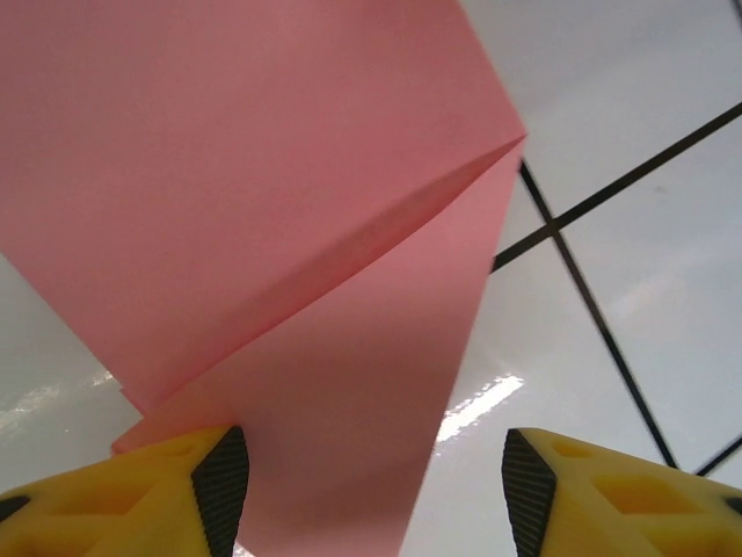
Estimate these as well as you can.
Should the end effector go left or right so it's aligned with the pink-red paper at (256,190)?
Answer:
Left
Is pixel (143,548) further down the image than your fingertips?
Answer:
Yes
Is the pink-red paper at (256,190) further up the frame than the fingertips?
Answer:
Yes
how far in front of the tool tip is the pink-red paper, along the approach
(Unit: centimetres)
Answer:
Approximately 5.1 centimeters
